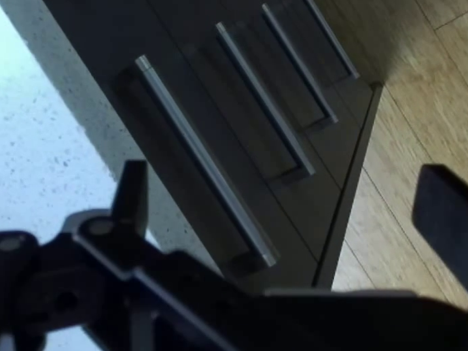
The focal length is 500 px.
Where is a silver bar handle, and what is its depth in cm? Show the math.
Location: (302, 170)
Endpoints: (219, 23), (302, 177)
Apparent size = sqrt((302 - 219)^2 + (177 - 23)^2) = 175 px
Physical size ≈ 16.9 cm
Distance = focal length * physical size / apparent size = 500 * 16.9 / 175 = 48.3 cm
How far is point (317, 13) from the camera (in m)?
0.835
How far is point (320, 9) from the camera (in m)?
1.095
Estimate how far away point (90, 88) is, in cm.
30.1
